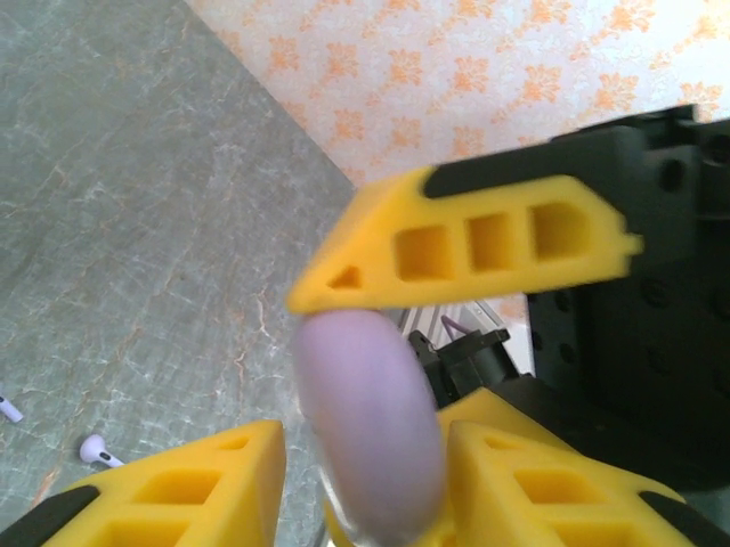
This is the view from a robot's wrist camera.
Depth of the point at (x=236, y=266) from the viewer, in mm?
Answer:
453 millimeters
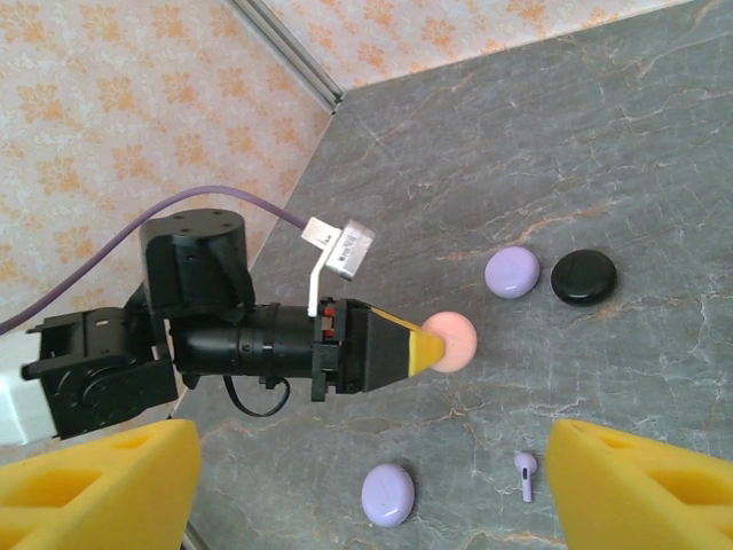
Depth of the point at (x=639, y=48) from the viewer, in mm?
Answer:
455 millimeters
